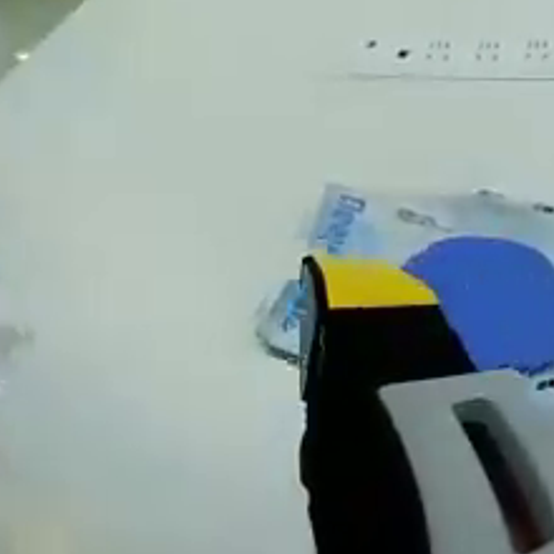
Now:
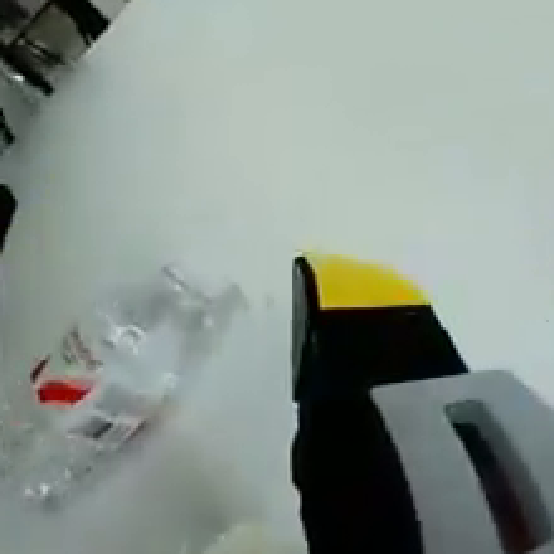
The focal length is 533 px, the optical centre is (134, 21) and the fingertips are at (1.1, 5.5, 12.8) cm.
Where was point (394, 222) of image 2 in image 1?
[141, 292]
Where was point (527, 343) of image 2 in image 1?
[219, 380]
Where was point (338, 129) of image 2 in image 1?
[114, 223]
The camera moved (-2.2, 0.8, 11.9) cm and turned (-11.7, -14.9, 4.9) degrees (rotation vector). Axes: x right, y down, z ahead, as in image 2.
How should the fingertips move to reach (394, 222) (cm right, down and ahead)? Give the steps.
In image 1: (141, 292)
Lens distortion: too large to triangulate
Depth by eye ≈ 22.2 cm
Right of the camera ≈ 12.5 cm
Down from the camera ≈ 9.7 cm
From the fingertips = (right, down, depth) - fingertips = (12.5, 9.7, 22.2) - (1.1, 5.5, 12.8) = (11.4, 4.2, 9.4) cm
Between the fingers? no
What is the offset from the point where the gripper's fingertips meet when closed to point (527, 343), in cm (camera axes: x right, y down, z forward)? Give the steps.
In image 1: (219, 380)
Lens distortion: too large to triangulate
Depth by eye ≈ 13.5 cm
Right of the camera ≈ 15.3 cm
Down from the camera ≈ 12.6 cm
From the fingertips = (right, down, depth) - fingertips = (15.3, 12.6, 13.5) - (1.1, 5.5, 12.8) = (14.2, 7.1, 0.7) cm
Between the fingers? no
